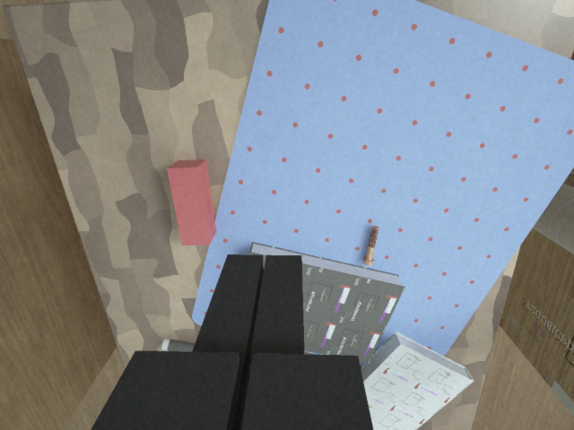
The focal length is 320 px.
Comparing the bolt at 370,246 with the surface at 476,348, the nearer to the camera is the bolt at 370,246.
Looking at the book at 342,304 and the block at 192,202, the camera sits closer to the block.
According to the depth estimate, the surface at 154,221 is 380mm from the camera.
